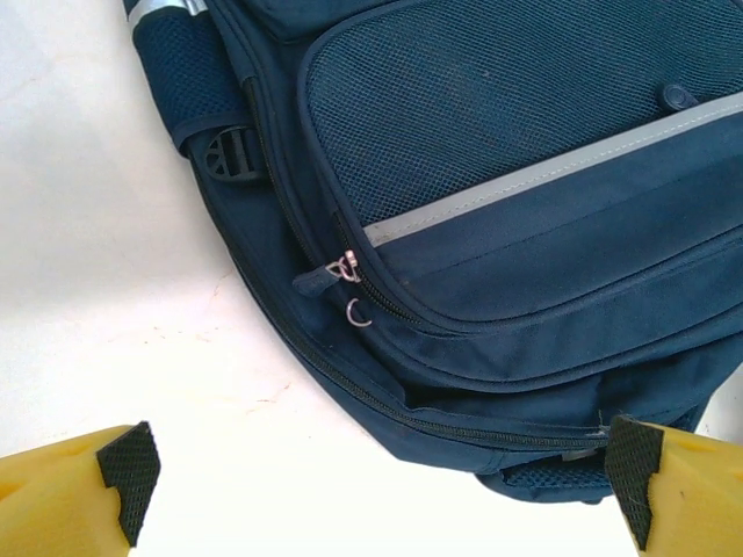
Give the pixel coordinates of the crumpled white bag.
not in the image
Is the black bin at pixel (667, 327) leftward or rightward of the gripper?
no black bin visible
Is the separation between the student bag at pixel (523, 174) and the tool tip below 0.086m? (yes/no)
no
